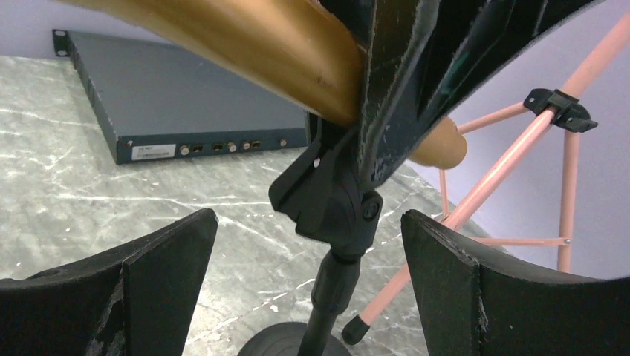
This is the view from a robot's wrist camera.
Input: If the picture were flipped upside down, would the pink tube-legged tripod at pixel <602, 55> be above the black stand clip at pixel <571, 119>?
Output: no
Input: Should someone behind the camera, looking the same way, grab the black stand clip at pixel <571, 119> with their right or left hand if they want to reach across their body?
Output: left
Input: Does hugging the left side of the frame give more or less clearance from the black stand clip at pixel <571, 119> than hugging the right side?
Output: more
